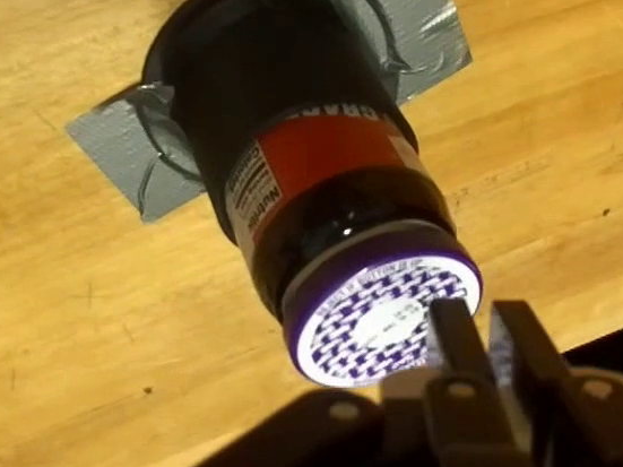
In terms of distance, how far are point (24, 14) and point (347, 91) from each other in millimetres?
118

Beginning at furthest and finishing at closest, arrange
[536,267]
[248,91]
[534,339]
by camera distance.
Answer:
1. [536,267]
2. [248,91]
3. [534,339]

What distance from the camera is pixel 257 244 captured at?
0.264 metres

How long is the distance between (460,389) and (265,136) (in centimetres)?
16.5

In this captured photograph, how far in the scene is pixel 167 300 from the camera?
1.413 feet

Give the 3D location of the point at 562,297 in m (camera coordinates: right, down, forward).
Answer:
(0.174, 0.045, 0.569)

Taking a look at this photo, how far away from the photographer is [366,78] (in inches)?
11.88

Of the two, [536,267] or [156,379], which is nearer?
[156,379]

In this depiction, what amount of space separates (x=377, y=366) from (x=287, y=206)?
2.50 inches

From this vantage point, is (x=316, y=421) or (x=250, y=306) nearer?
(x=316, y=421)

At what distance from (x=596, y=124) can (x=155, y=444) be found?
1.076 ft

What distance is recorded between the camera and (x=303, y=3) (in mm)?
314

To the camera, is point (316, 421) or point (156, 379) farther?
point (156, 379)

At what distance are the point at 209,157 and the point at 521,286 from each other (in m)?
0.306

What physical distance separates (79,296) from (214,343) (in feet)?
0.299

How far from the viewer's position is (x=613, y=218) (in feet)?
1.696

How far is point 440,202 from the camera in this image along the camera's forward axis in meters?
0.268

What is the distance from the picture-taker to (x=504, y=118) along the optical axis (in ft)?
1.370

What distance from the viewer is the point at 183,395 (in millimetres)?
497

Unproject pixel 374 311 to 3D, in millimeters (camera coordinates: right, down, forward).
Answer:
(19, 24, 253)

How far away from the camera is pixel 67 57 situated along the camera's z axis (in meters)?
0.313

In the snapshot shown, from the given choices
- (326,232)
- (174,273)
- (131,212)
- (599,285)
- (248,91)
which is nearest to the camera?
(326,232)

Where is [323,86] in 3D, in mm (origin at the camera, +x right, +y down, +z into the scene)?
(4, -51, 286)
